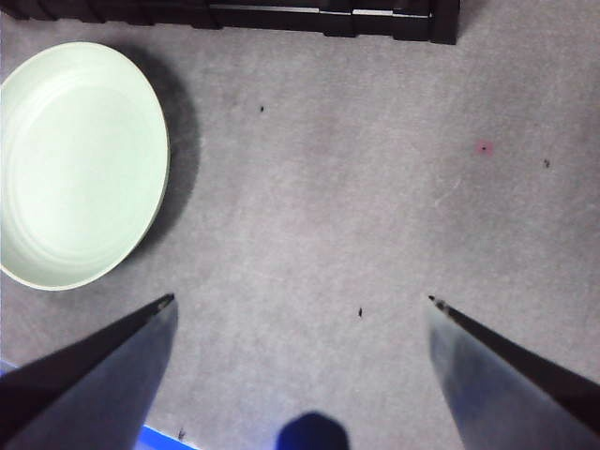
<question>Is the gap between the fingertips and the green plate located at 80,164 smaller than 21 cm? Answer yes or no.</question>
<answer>no</answer>
